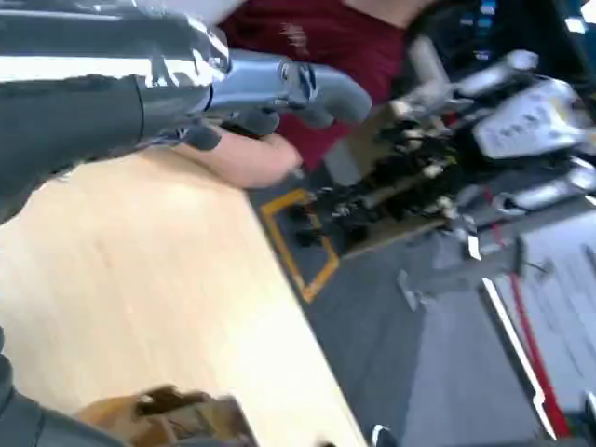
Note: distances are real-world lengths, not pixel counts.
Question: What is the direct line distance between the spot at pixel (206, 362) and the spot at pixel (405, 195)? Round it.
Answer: ~170 cm.

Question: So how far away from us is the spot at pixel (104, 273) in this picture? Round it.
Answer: ~35 cm.

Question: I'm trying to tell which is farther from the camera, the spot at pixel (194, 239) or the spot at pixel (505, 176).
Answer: The spot at pixel (505, 176).

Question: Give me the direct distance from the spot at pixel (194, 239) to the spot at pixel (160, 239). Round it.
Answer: ~5 cm.

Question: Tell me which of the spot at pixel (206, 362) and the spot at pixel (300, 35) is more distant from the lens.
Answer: The spot at pixel (300, 35).

